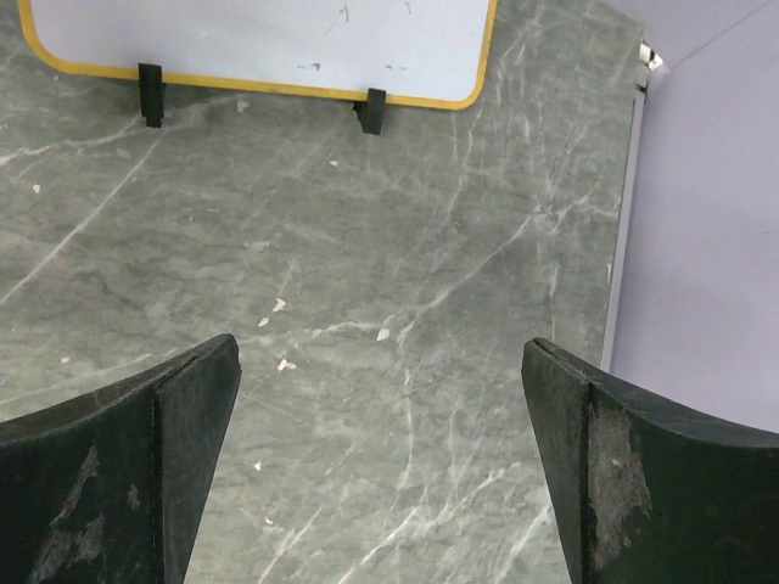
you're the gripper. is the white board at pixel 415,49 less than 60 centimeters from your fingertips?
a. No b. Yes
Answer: b. Yes
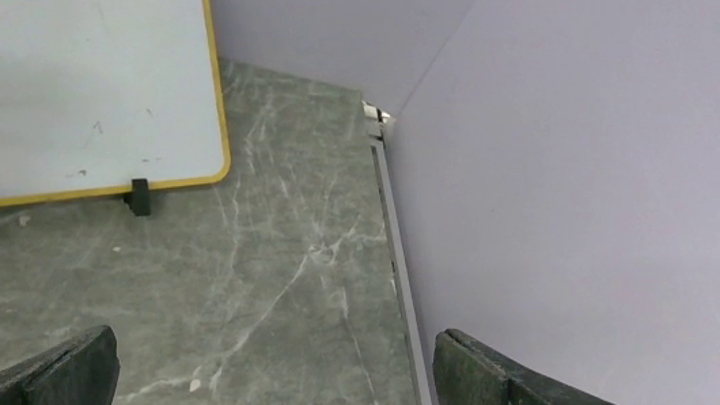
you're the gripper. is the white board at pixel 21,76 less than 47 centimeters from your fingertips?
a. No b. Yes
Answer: b. Yes
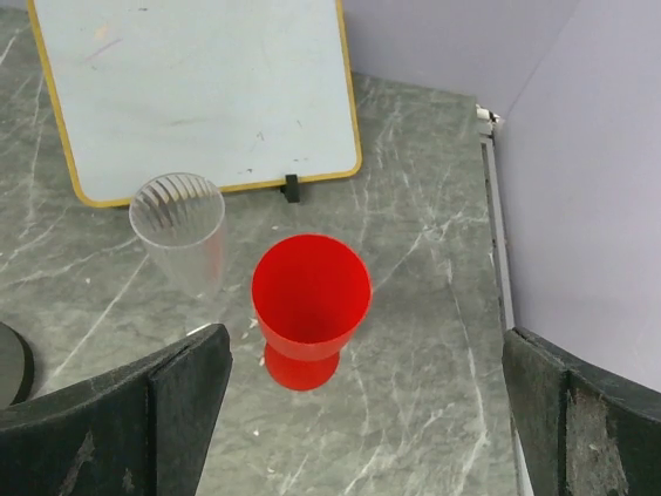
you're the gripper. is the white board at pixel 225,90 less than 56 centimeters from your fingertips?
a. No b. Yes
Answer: b. Yes
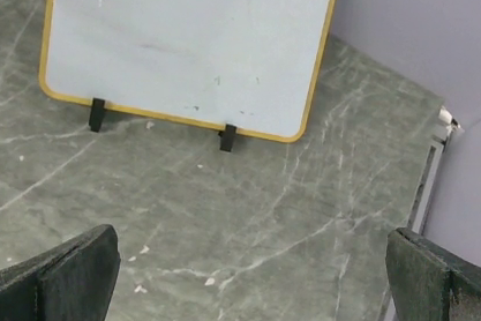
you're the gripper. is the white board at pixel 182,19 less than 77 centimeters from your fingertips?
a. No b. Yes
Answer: b. Yes
